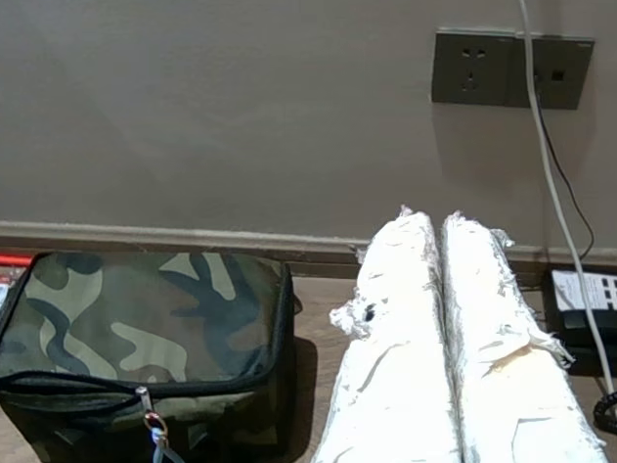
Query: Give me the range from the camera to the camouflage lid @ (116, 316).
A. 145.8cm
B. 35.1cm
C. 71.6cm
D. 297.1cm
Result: C.
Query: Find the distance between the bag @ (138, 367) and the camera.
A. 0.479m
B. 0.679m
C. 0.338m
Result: B.
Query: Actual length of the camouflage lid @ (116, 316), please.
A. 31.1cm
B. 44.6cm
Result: A.
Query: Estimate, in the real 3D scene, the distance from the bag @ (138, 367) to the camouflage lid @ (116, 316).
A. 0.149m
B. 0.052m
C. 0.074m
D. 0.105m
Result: C.
